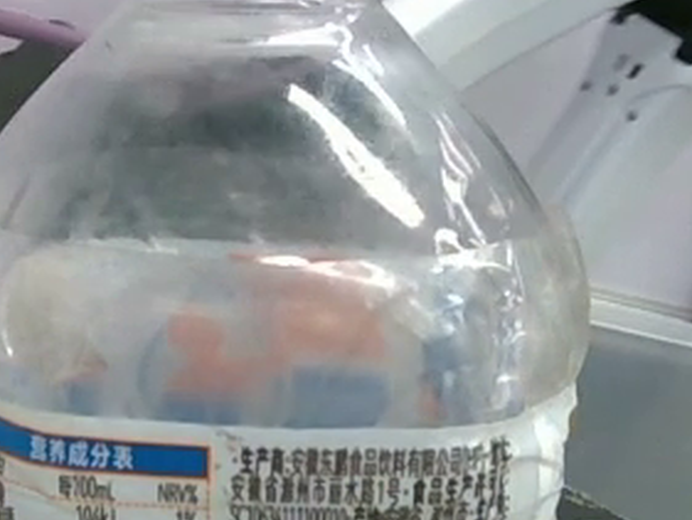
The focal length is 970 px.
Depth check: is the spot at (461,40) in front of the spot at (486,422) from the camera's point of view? no
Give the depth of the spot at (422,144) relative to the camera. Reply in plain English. The camera sees the spot at (422,144) at a depth of 9.0cm.
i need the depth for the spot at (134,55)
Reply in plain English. The range from the camera to the spot at (134,55) is 9.2cm.
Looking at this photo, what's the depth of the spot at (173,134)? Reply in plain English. The distance between the lens and the spot at (173,134) is 8.5cm.
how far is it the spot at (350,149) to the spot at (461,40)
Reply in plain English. The direct distance between the spot at (350,149) and the spot at (461,40) works out to 32.8cm.
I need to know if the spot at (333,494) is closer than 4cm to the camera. no
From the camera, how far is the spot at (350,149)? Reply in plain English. From the viewpoint of this photo, the spot at (350,149) is 8.6cm away.
